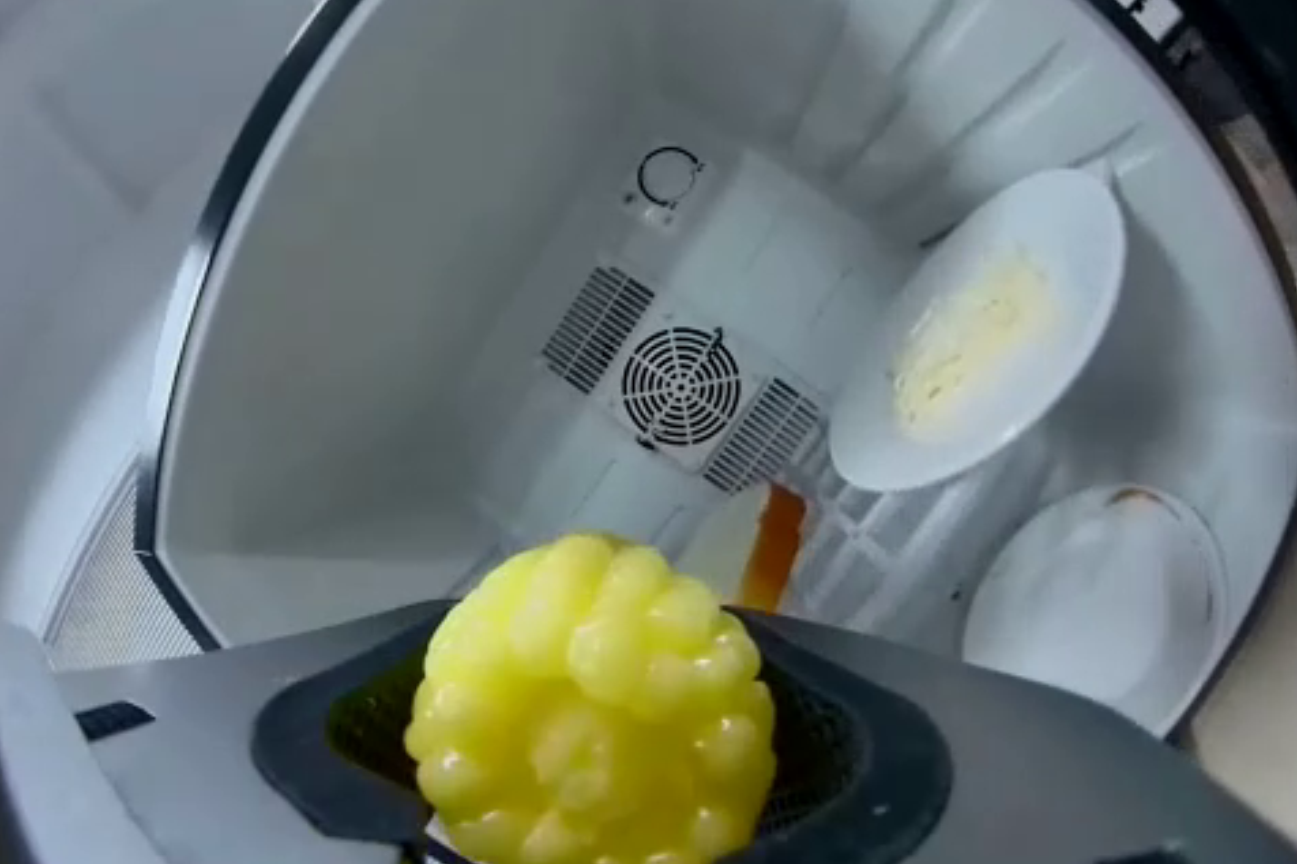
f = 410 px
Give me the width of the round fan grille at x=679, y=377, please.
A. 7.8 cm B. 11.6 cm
A

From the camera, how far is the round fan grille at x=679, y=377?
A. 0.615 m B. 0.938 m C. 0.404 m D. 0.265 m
D

